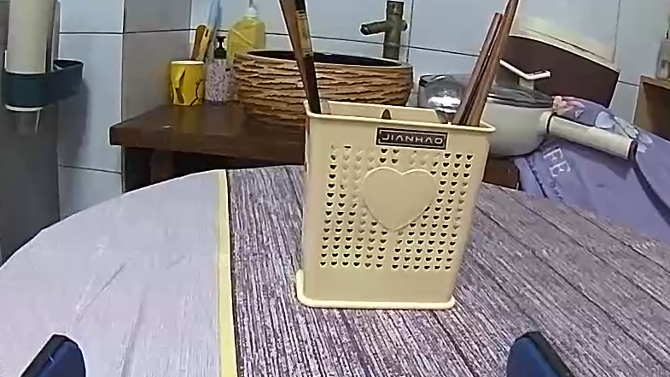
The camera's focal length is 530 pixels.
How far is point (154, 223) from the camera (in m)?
0.547
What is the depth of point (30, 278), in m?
0.410
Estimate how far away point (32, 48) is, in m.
0.822
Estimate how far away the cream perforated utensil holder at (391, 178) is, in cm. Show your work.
Physical size ≈ 13.3 cm
Edge pixels: (304, 202), (473, 214)
Size in pixels = √((473 − 304)² + (214 − 202)²) = 169 px
Distance = focal length × physical size ÷ size in pixels = 530 × 13.3 ÷ 169 = 41.7 cm
